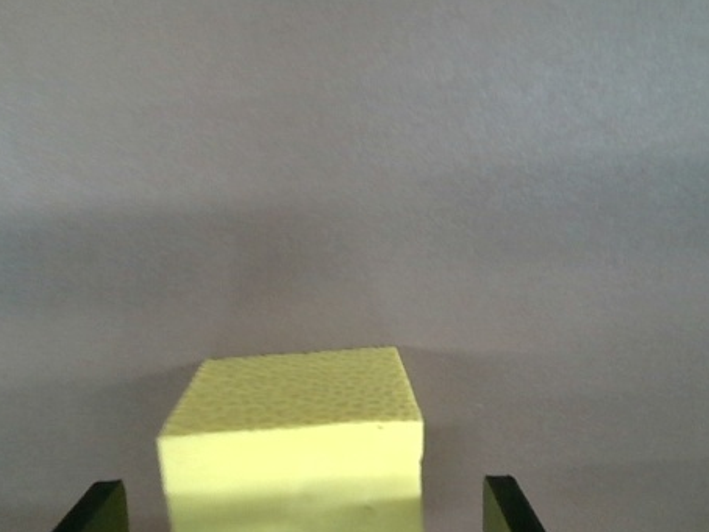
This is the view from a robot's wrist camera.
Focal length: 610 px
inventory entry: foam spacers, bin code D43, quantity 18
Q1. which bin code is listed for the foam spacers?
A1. D43

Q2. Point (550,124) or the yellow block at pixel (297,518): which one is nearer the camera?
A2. the yellow block at pixel (297,518)

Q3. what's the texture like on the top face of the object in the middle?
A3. dimpled and bumpy

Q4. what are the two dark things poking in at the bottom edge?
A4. they look like the fingers of the gripper.

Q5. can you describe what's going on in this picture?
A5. a yellow block with a textured top sits on a plain grey surface, near the bottom of the view. two dark gripper fingers poke in at the bottom, one on each side of it. soft shadows fall across the surface and the rest of it is empty.

